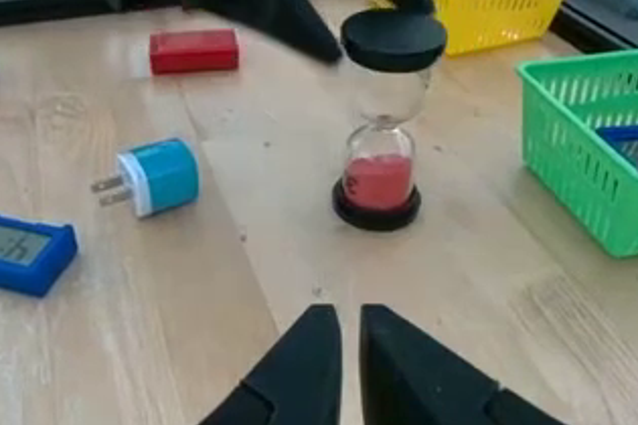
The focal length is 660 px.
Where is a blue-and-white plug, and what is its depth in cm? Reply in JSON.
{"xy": [154, 181], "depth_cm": 32.5}
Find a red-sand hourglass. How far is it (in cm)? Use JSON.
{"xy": [393, 41], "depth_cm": 28.1}
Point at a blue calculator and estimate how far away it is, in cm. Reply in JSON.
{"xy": [7, 253], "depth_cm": 29.9}
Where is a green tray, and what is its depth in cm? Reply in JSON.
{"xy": [578, 86], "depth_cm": 36.8}
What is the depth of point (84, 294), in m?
0.297
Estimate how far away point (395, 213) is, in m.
0.329
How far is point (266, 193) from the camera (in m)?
0.357
